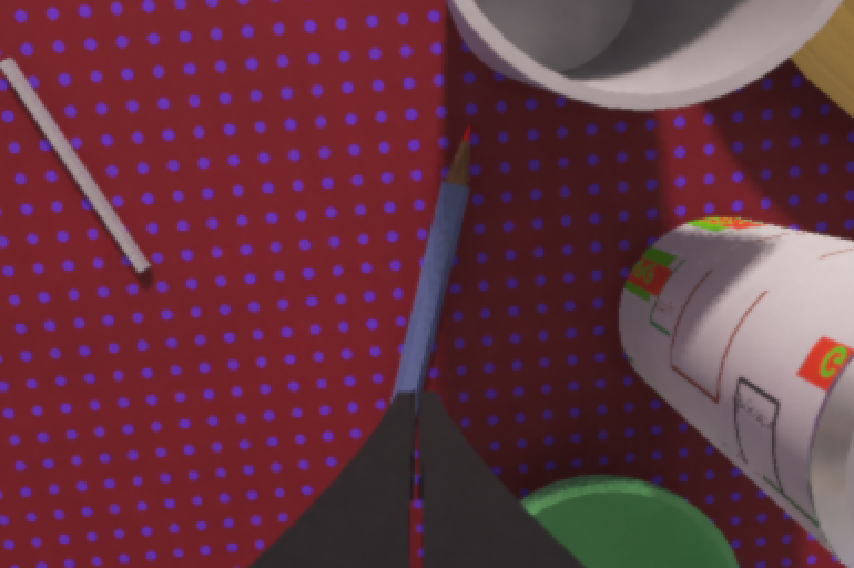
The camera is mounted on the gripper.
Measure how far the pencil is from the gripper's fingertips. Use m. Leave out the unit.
0.073
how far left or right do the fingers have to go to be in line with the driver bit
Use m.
left: 0.109
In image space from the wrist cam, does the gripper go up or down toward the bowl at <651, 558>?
down
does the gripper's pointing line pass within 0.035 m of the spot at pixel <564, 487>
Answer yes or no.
no
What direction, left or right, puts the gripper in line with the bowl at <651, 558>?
right
